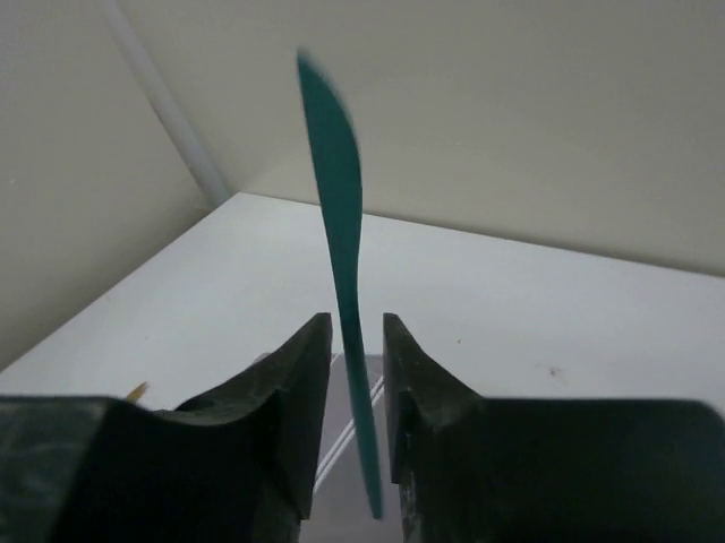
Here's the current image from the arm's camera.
What is the Euclidean distance between pixel (526,97) and pixel (445,380) in centimeters?

The vector from pixel (526,97) to pixel (445,380) has a length of 33.6 cm.

What is the Euclidean distance between pixel (52,372) and pixel (256,57) in centimeters?

The vector from pixel (52,372) to pixel (256,57) has a length of 43.6 cm.

What is the Euclidean distance between pixel (644,187) and pixel (606,69) in centimeters?

The vector from pixel (644,187) to pixel (606,69) has a length of 10.2 cm.

Can you tell if pixel (256,57) is closer to the camera than pixel (526,97)?

Nope

How much distance separates the camera from pixel (52,372) in centimeters?

Looking through the camera, pixel (52,372) is about 51.0 cm away.

Pixel (445,380) is how far from the camera in centimeters?

The depth of pixel (445,380) is 8.9 cm.

Depth estimate for pixel (606,69), please. I need it in centimeters.

From the lens, pixel (606,69) is about 31.3 cm away.

